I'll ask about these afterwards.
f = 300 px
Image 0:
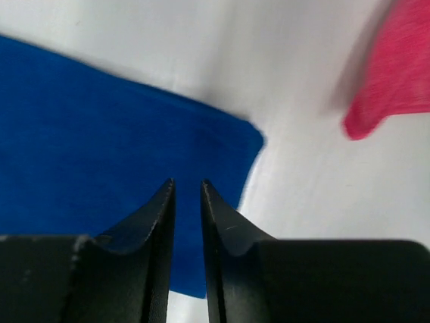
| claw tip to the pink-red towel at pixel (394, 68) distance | 12.5 cm |
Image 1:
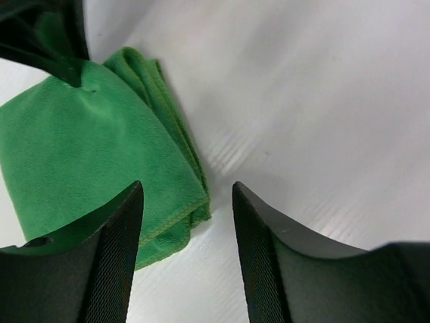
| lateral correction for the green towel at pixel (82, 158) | Left |
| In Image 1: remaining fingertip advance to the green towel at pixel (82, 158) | 5.3 cm |
